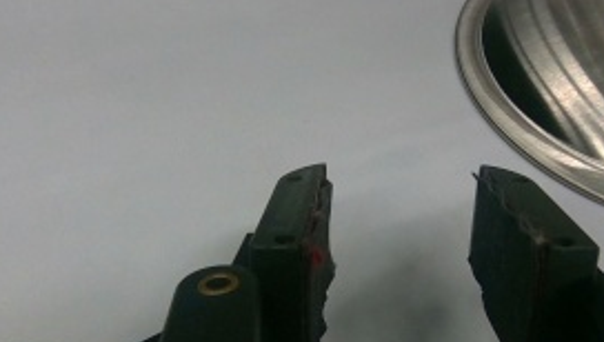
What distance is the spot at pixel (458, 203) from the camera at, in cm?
About 12.6 cm.
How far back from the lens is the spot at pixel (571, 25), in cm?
About 16.0 cm.
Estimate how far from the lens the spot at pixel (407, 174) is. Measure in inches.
About 5.3 in.
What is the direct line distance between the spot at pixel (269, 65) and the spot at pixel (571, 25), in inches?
About 4.2 in.
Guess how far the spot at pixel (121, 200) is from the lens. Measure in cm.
About 14.1 cm.
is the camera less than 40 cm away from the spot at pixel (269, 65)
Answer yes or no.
Yes.
